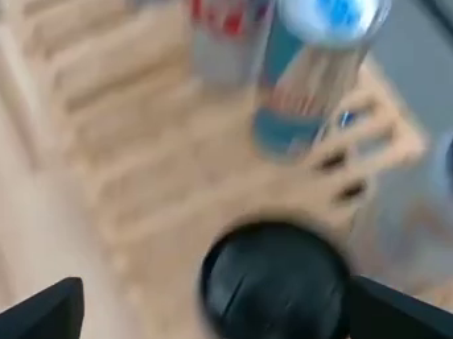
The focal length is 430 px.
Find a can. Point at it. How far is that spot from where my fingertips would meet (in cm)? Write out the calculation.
Where the fingertips would meet: pixel (219, 292), depth ≈ 10.9 cm
Can: pixel (332, 11), depth ≈ 20.4 cm
Forward = object depth - fingertip depth = 20.4 - 10.9 = 9.5 cm
Right of the fingertips ≈ 6.3 cm
Down from the fingertips ≈ -11.8 cm
Total distance = sqrt(forward^2 + right^2 + down^2) = sqrt(9.5^2 + 6.3^2 + (-11.8)^2) = 16.4 cm
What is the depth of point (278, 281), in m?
0.148
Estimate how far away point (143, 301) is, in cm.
30.4
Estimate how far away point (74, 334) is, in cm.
9.9
